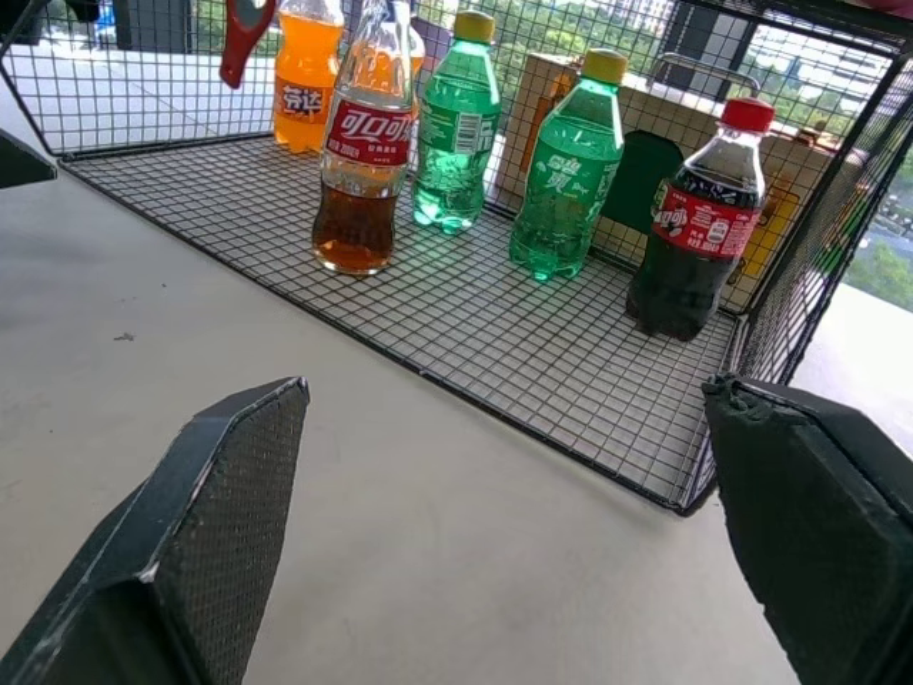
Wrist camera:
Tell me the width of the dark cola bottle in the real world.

6.4 cm

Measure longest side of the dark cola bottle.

15.8 cm

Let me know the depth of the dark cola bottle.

35.6 cm

